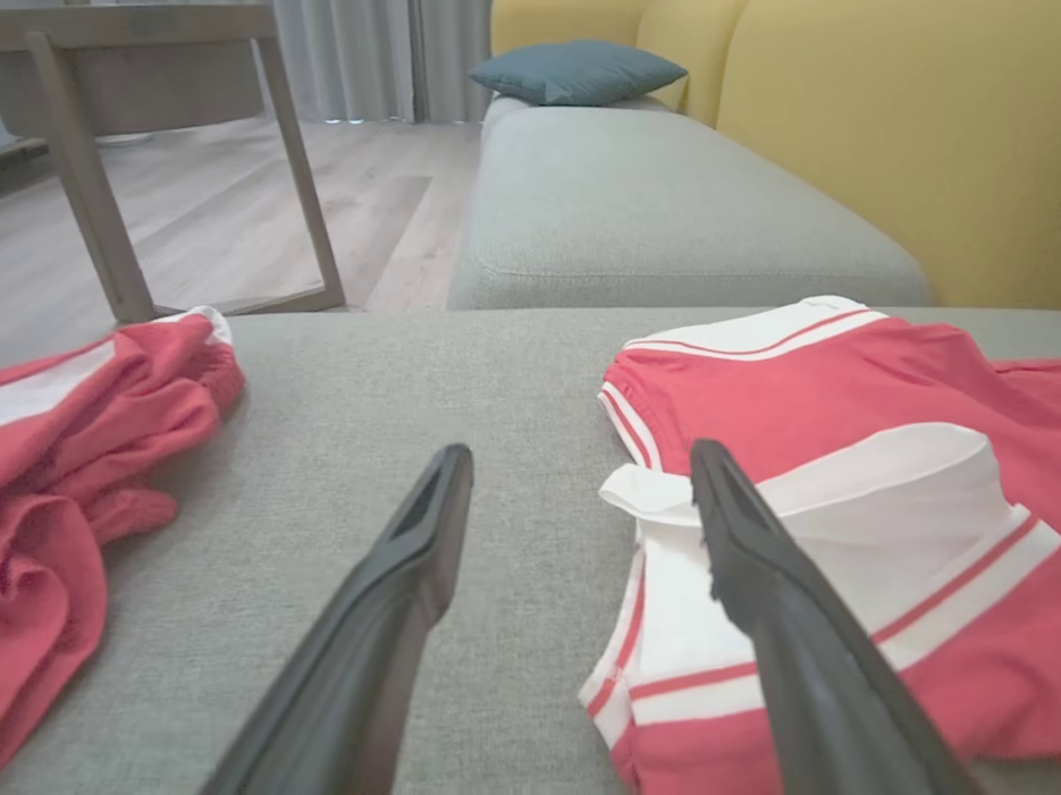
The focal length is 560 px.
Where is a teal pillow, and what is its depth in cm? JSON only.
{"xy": [581, 73], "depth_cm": 148.3}
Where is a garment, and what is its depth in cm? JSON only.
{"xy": [1, 464], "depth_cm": 18.3}
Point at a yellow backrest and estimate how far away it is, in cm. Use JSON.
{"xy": [1050, 121], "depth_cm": 53.0}
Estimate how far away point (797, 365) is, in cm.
30.7
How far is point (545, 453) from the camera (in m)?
0.268
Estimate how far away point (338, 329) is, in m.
0.386
